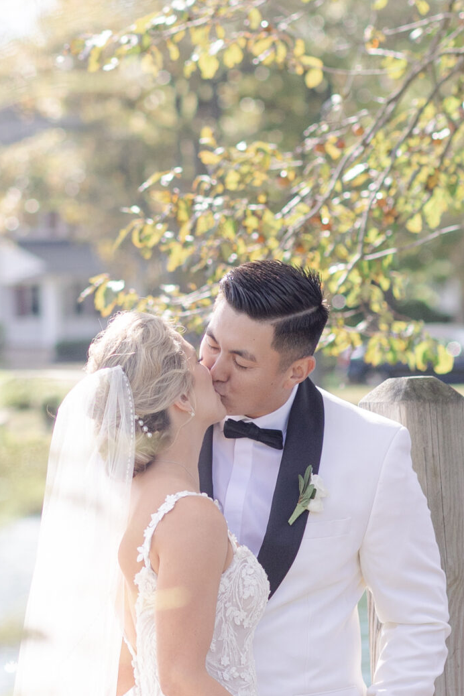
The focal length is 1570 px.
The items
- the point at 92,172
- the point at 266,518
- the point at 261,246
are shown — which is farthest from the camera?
the point at 92,172

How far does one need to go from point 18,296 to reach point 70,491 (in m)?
53.8

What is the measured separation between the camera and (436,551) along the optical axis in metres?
3.03

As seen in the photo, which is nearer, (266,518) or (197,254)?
(266,518)

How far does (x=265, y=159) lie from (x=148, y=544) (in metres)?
2.46

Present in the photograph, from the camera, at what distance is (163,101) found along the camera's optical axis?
42.0ft

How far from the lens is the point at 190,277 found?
511cm

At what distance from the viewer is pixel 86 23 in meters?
18.1

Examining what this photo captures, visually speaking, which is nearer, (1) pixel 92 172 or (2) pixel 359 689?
(2) pixel 359 689

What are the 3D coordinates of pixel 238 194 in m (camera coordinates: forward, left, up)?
(5.47, -0.02, 0.53)

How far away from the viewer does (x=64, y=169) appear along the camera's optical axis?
25.4m

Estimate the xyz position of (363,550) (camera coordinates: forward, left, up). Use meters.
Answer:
(3.06, -0.26, -0.39)

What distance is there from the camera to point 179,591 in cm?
271

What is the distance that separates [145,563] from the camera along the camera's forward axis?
112 inches

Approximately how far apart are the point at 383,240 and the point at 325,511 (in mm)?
2008

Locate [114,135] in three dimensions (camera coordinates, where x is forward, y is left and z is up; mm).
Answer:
(24310, 1823, 3284)

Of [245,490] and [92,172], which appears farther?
[92,172]

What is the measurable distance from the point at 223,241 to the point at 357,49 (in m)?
2.01

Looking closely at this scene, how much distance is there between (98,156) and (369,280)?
20.3 meters

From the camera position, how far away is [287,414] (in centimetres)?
317

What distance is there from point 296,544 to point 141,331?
51 cm

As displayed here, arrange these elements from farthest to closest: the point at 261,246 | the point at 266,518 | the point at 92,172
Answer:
the point at 92,172, the point at 261,246, the point at 266,518

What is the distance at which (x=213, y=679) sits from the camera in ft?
9.11
